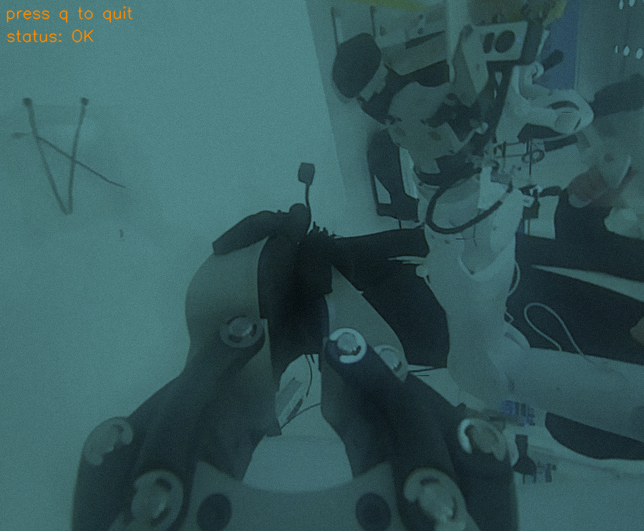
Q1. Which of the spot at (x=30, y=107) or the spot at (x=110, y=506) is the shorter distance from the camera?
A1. It's the spot at (x=110, y=506).

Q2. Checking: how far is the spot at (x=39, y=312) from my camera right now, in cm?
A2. Depth: 29.3 centimeters.

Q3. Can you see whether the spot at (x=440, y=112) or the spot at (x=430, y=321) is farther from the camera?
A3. I think the spot at (x=430, y=321).

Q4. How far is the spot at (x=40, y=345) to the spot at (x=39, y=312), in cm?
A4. The distance is about 2.7 centimeters.

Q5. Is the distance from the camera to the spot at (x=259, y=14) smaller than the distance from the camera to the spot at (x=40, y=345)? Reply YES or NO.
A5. NO

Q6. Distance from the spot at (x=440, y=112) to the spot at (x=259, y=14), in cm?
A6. Straight line: 38.9 centimeters.

